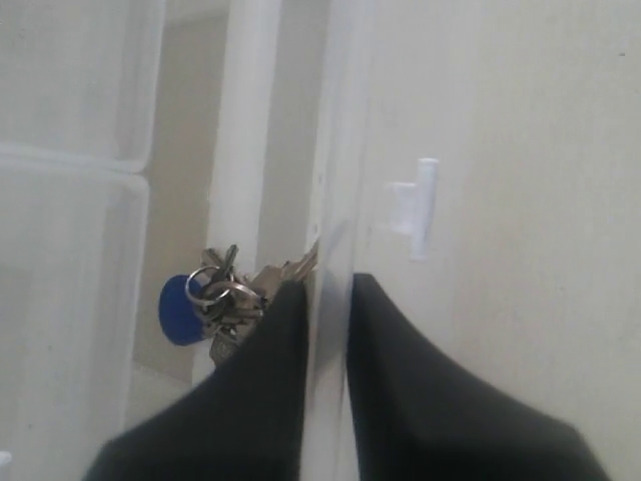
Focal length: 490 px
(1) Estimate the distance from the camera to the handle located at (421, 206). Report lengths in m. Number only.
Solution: 0.256
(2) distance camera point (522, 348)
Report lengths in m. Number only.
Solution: 0.220
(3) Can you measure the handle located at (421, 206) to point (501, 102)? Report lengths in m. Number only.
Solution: 0.063
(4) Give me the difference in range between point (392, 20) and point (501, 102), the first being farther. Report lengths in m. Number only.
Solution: 0.040
